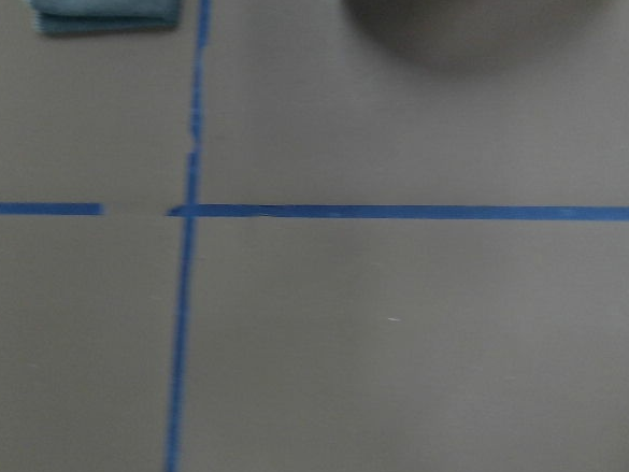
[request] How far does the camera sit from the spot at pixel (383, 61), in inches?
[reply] 14.5 inches
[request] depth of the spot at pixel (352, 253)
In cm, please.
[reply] 36.4 centimetres
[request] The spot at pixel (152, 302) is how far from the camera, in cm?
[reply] 38.4 centimetres
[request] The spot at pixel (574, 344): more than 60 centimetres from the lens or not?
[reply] No
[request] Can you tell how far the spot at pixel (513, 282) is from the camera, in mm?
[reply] 348 millimetres
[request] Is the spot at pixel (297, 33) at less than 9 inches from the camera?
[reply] No
